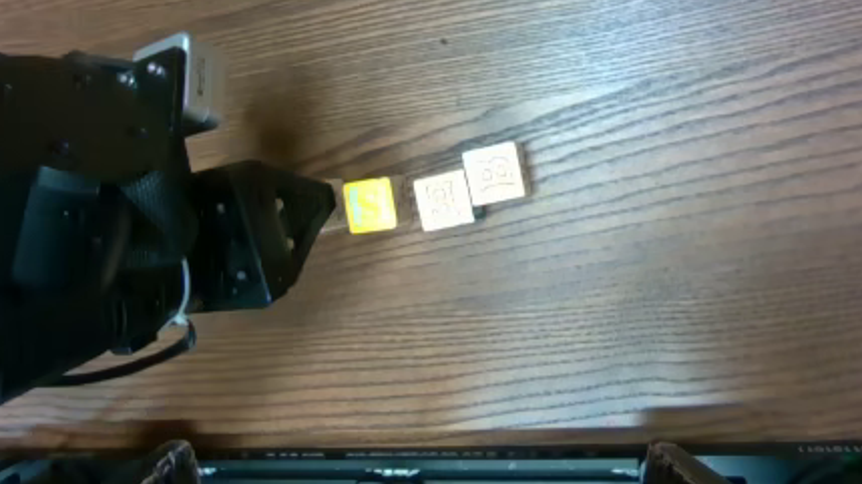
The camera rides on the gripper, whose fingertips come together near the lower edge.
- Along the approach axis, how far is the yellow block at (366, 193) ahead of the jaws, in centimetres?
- ~28.6 cm
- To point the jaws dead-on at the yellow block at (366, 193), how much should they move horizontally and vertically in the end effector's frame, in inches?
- left by 1.2 in / down by 2.5 in
